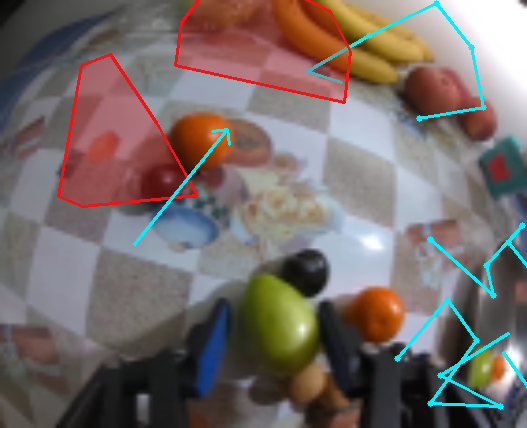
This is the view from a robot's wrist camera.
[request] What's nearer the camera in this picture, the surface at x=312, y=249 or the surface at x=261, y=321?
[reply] The surface at x=261, y=321 is in front.
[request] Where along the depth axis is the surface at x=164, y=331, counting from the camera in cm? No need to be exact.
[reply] Looks like 11 centimetres.
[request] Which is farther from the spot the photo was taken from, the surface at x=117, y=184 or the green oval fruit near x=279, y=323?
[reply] the surface at x=117, y=184
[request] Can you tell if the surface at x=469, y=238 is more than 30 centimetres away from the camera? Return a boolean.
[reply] false
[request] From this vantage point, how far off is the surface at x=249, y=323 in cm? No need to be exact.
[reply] Close to 10 centimetres.
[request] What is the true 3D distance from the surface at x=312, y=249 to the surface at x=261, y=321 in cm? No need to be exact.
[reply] Roughly 5 centimetres in a straight line.
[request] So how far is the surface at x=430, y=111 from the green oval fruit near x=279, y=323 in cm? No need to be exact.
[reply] 29 centimetres or so.
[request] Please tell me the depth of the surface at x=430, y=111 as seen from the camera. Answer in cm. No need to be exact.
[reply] It's roughly 21 centimetres from the lens.
